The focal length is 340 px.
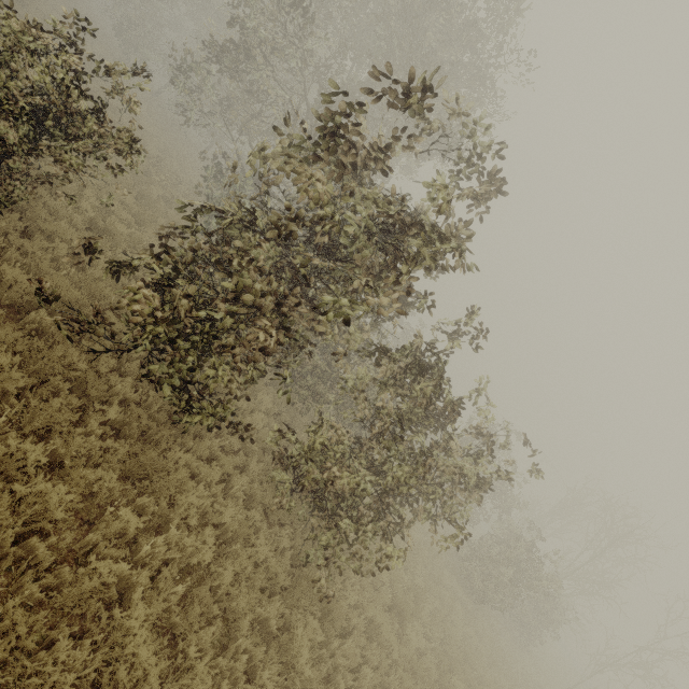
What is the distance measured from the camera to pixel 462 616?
13.3m

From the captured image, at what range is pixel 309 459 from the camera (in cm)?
636

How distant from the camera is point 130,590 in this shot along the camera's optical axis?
4.55 meters

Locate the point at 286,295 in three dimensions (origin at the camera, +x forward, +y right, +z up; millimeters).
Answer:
(4785, -800, 680)

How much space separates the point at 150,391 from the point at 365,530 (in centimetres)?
504

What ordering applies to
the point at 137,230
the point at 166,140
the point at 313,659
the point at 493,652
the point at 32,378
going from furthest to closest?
the point at 166,140 → the point at 493,652 → the point at 137,230 → the point at 313,659 → the point at 32,378

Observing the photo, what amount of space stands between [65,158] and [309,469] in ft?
20.3

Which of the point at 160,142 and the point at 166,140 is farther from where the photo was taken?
the point at 166,140

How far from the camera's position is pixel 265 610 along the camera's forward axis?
19.9 feet

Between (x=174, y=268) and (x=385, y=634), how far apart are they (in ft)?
30.7

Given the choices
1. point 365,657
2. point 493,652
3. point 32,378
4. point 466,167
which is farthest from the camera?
point 493,652

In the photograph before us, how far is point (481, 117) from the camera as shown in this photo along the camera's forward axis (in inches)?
203

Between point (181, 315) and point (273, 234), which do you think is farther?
point (181, 315)

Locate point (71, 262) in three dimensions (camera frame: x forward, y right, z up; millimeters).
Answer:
(7527, -5963, 1800)

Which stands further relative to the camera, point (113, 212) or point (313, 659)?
point (113, 212)

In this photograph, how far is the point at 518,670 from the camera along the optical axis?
16062mm

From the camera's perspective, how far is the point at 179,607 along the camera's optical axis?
4723mm

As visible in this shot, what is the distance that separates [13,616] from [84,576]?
94 centimetres

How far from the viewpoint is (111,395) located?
6.31m

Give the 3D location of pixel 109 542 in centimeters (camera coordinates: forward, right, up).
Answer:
(455, -311, -261)

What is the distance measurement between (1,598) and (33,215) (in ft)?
23.6

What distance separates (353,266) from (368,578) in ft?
29.9

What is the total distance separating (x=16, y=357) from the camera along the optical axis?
4.83 meters
